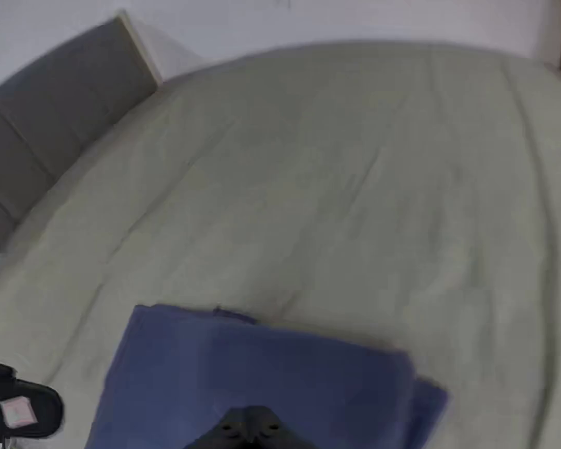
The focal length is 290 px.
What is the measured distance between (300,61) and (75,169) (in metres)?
0.626

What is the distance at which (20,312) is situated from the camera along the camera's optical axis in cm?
30.7

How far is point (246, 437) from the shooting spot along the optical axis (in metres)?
0.073

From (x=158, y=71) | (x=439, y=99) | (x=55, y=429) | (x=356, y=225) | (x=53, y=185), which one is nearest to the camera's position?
(x=55, y=429)

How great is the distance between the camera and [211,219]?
0.324m

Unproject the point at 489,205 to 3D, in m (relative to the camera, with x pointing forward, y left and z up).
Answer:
(0.254, -0.210, 0.030)

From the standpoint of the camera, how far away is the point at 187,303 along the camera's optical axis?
0.249m

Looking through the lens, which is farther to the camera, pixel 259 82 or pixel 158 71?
pixel 158 71

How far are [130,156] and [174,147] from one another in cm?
12.0

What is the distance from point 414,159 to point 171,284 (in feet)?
0.988

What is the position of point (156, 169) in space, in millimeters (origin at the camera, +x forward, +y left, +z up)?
(452, 198, 96)

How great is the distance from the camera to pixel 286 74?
62.6 centimetres

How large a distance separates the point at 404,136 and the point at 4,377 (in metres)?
0.463

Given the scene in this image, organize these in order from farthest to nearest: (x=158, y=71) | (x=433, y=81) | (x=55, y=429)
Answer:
1. (x=158, y=71)
2. (x=433, y=81)
3. (x=55, y=429)

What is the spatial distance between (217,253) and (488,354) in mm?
252

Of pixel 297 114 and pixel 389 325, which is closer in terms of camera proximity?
pixel 389 325

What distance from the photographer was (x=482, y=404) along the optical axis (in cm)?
13.9

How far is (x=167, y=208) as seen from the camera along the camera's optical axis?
0.363 m

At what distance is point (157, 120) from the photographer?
2.117 feet

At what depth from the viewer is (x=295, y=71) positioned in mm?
633

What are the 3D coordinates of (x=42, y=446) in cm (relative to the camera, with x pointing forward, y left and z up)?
(16.3, 23.7, -20.8)

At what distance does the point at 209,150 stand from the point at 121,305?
10.68 inches

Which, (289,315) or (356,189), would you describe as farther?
(356,189)
